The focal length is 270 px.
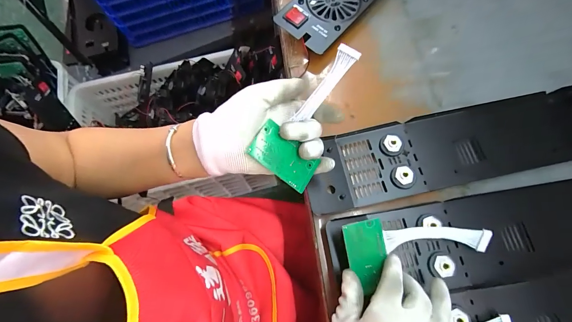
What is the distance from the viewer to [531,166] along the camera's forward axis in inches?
13.27

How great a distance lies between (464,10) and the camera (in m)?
0.439

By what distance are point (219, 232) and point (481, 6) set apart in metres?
0.561

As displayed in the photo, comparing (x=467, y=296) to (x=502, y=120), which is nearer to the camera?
(x=467, y=296)

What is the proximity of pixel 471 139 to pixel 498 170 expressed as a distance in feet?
0.162

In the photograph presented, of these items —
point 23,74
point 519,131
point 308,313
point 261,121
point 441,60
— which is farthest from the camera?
point 23,74

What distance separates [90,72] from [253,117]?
120.4 cm

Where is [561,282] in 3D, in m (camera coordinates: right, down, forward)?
(0.305, 0.134, 0.301)

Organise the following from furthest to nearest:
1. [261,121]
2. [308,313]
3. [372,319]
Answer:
[308,313]
[261,121]
[372,319]

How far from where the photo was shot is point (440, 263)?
1.002 ft

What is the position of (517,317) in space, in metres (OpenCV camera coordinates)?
(0.250, 0.169, 0.294)

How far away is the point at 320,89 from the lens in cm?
29.9

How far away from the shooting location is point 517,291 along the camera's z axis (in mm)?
300

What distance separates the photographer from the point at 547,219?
0.318 metres

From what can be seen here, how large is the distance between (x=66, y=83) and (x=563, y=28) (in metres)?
1.315

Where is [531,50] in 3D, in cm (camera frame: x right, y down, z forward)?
(37.3, -16.7, 41.3)

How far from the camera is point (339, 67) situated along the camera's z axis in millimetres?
306

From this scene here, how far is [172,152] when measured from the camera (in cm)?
28.5

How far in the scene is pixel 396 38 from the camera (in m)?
0.438

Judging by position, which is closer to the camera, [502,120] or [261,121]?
[261,121]

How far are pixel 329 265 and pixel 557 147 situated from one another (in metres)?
0.322

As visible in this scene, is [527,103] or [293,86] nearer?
[293,86]

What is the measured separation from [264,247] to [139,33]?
3.766ft
